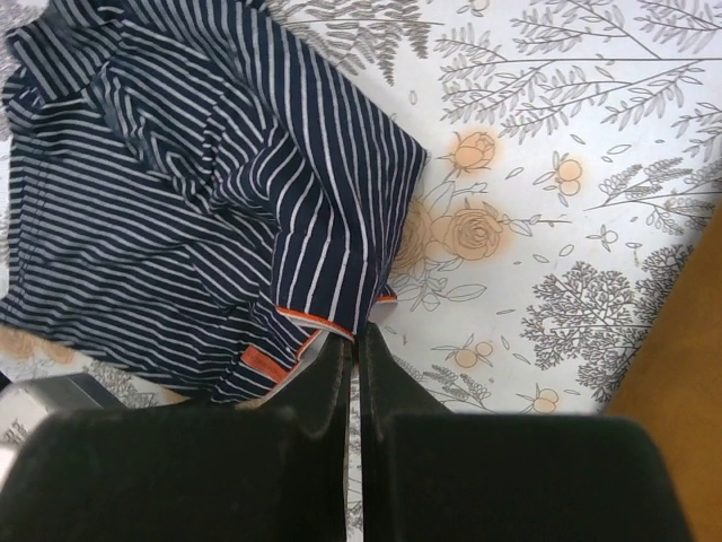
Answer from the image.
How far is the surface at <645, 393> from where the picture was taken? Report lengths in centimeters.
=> about 19.5 cm
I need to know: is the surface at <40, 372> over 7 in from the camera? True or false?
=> true
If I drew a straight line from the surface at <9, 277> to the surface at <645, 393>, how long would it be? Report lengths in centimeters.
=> about 37.7 cm
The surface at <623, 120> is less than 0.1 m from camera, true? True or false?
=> false
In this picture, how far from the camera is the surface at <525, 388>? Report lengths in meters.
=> about 0.234 m
